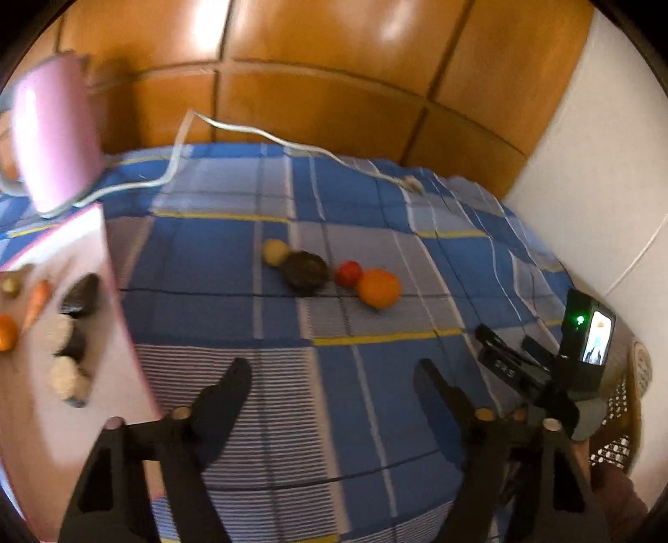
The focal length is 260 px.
The orange near x=379, y=287 is roughly 3.8 centimeters across.
Between the orange near x=379, y=287 and the blue checked cloth, the one that lies farther from the camera is the orange.
Taking depth into account, the orange near x=379, y=287 and the blue checked cloth near x=335, y=451 are 13.7 centimeters apart.
